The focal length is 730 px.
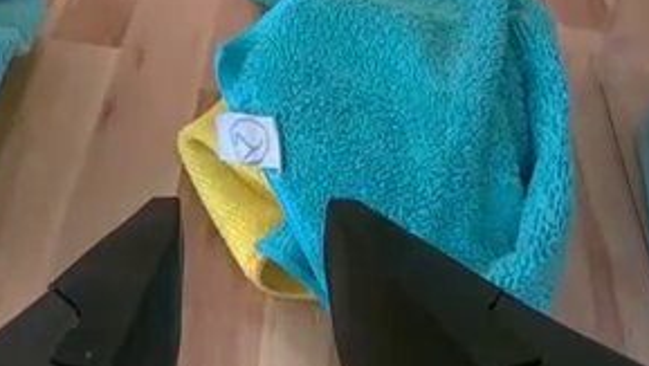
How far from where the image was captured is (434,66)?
0.286 metres

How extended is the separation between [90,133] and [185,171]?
4.8 centimetres

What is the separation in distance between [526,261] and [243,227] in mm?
105

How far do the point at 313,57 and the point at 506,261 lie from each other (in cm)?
10.2

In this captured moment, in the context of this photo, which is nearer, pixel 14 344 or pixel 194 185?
pixel 14 344

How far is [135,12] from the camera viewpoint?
1.229 feet

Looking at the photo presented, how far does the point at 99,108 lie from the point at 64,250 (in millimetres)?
77

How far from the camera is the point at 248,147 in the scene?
0.277 metres

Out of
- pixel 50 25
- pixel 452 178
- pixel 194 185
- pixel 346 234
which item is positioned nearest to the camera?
pixel 346 234

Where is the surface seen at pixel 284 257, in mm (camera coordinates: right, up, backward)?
(-16, -27, -274)

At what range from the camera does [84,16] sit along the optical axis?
365 millimetres

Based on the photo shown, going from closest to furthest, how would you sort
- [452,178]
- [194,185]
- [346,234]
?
1. [346,234]
2. [452,178]
3. [194,185]

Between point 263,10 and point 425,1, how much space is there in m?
0.108

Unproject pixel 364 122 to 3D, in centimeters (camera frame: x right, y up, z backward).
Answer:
(1.4, 2.3, -27.8)

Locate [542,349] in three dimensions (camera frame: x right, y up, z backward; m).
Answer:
(0.018, -0.014, -0.069)

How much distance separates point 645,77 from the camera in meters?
0.412

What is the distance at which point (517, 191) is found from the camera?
28.6 centimetres

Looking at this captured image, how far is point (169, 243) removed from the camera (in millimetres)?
87

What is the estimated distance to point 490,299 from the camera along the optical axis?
0.078 meters

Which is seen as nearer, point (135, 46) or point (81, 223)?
point (81, 223)

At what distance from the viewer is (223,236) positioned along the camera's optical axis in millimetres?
303

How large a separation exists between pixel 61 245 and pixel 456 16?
0.613ft
